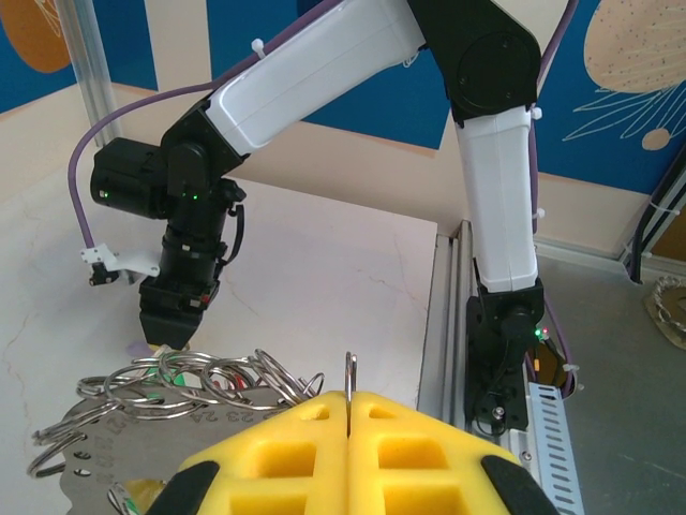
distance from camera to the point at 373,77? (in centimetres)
About 67.2 cm from the camera.
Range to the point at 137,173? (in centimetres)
Maybe 37.5 cm.
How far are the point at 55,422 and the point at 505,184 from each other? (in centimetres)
~48.9 cm
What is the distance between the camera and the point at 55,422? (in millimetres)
It's 419 mm away.
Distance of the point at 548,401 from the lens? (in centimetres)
Depth: 50.3 cm.
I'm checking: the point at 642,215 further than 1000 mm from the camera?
No.
